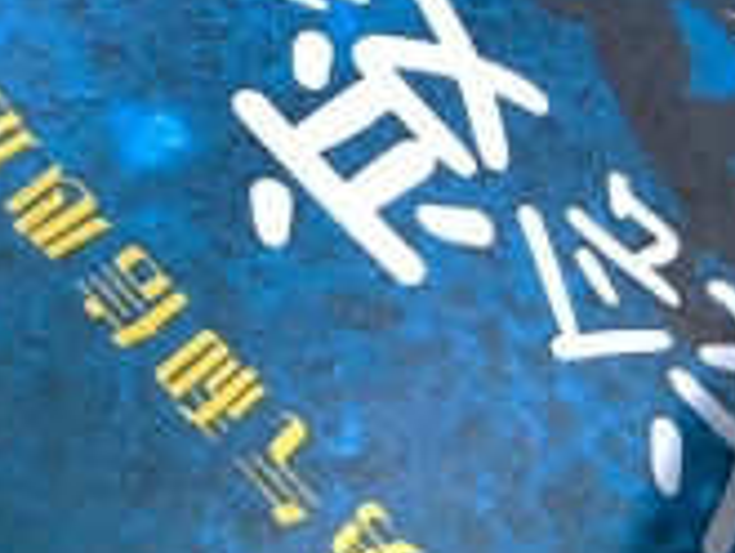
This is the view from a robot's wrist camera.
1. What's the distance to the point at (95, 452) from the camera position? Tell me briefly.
Roughly 71 mm.
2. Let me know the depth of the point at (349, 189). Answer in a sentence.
It's about 93 mm away.
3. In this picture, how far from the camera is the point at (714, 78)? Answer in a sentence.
I'd estimate 132 mm.
